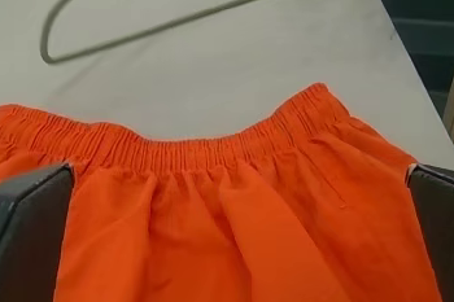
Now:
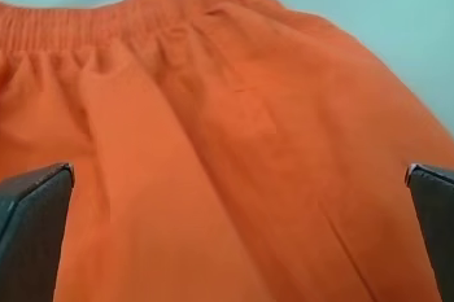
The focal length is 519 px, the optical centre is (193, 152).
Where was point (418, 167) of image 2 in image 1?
on the gripper
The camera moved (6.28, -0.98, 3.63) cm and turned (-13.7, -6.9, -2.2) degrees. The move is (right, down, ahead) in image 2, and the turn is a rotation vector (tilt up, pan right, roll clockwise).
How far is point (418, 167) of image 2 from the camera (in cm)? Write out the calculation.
Same point in image 1: it moves with the camera, so can't triangulate
Depth ≈ 10.6 cm
